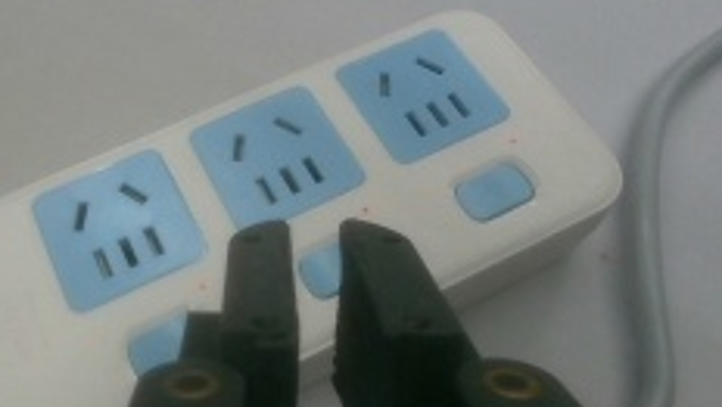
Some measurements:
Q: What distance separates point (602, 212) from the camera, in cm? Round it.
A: The distance from the camera to point (602, 212) comes out to 17 centimetres.
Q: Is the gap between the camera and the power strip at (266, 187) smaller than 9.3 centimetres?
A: nope
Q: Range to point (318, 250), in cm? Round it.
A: The distance between the lens and point (318, 250) is 16 centimetres.
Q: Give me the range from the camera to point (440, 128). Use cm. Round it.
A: Along the camera's viewing axis, point (440, 128) is 17 centimetres out.
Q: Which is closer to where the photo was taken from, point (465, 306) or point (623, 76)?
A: Of point (465, 306) and point (623, 76), the shallower in depth is point (465, 306).
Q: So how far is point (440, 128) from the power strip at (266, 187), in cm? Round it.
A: In the real scene, point (440, 128) and the power strip at (266, 187) are separated by 5 centimetres, point to point.
